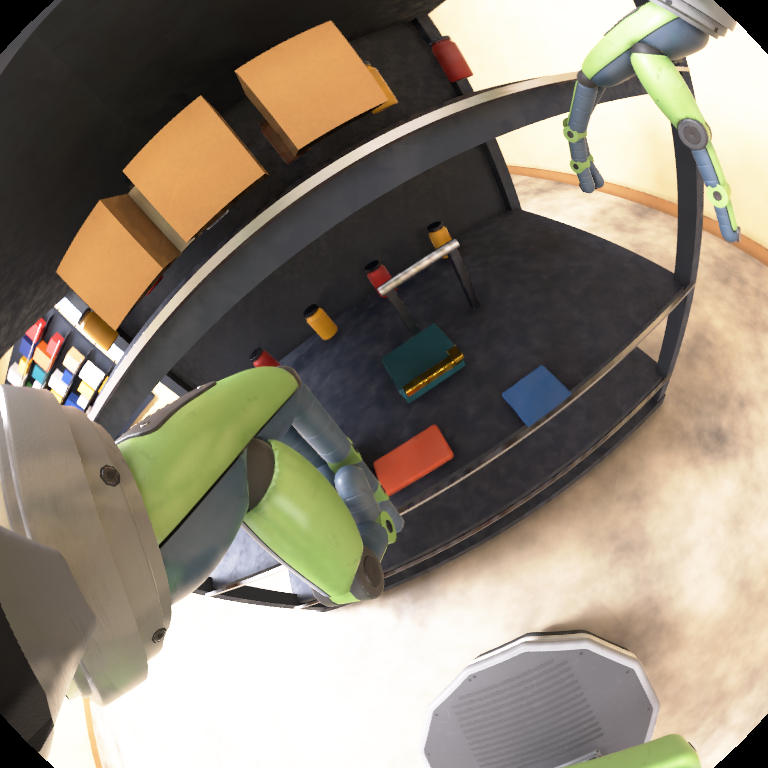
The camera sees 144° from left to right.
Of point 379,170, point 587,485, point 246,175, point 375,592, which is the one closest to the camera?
point 375,592

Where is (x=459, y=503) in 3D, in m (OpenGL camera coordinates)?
(0.230, -0.365, -0.863)

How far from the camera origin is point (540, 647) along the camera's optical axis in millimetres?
465

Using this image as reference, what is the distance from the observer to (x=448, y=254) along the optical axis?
666 millimetres

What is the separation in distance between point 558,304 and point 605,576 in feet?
2.763

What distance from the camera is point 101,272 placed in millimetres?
328

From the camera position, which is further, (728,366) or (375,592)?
(728,366)

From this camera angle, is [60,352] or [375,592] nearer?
[375,592]

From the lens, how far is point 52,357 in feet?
7.059

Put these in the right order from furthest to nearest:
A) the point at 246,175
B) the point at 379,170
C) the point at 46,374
the point at 46,374 → the point at 246,175 → the point at 379,170

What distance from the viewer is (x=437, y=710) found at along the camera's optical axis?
45.1 centimetres

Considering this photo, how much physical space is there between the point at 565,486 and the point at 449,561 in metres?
0.482

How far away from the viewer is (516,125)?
0.665ft

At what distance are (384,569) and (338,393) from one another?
22.60 inches

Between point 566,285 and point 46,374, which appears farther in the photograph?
point 46,374

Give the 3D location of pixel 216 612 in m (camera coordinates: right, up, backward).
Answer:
(-0.980, -1.336, -1.238)

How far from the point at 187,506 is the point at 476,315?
0.797m

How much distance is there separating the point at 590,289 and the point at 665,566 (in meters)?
0.889

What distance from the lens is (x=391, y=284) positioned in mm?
666

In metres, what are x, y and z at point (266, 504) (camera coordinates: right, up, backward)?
(-0.030, -0.031, -0.071)

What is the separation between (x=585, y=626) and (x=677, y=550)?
38.2 cm

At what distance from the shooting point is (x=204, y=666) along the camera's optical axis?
3.320 ft

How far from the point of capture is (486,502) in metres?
0.822
